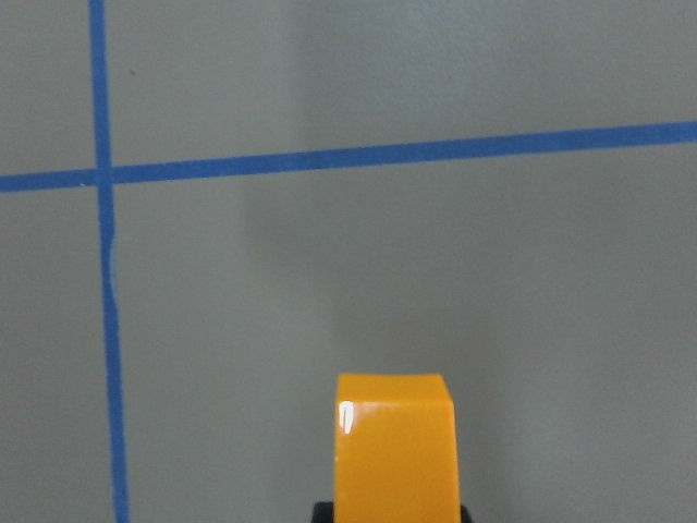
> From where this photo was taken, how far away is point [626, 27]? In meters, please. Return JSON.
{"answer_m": 0.24}
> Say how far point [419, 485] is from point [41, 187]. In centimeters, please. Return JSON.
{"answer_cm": 28}
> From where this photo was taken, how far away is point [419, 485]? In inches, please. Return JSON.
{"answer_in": 5}
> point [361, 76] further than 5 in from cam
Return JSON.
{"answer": true}
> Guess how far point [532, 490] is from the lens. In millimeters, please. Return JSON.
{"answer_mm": 256}
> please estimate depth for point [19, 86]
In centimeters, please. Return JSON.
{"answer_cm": 30}
